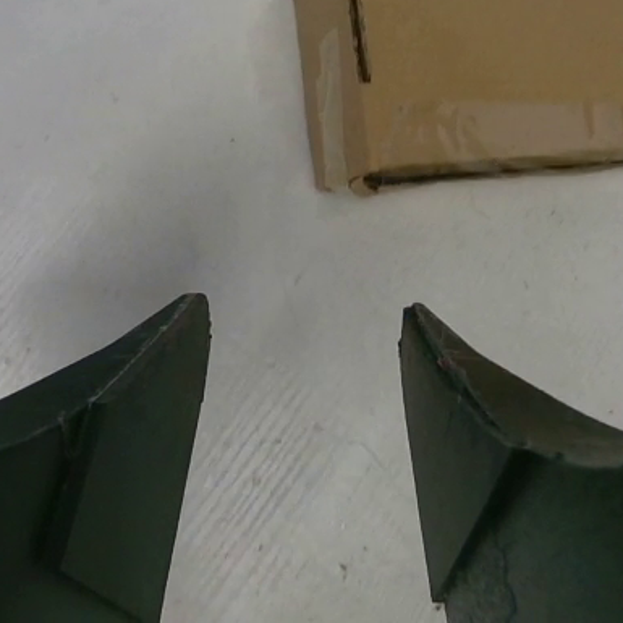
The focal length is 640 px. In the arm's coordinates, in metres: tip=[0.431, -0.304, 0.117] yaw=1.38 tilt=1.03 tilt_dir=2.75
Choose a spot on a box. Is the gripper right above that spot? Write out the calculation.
Box: pixel (468, 47)
Spot straight below the gripper: (230, 314)
Error right in the picture ≈ 0.075 m
Error up in the picture ≈ 0.096 m
Picture right, in the arm's axes = (cos(yaw), sin(yaw)) = (cos(1.38), sin(1.38)) = (0.190, 0.982)
Picture up, in the arm's axes = (-sin(yaw), cos(yaw)) = (-0.982, 0.190)
Move = error right · picture right + error up · picture up = 0.075 · (0.190, 0.982) + 0.096 · (-0.982, 0.190) = (-0.080, 0.092) m
New position = tip + move = (0.431, -0.304) + (-0.080, 0.092) = (0.351, -0.212) m
Distance to move = √((-0.080)² + 0.092²) = 0.122 m
Lined up (within 0.02 m)? 0.122 ≥ 0.02, so no
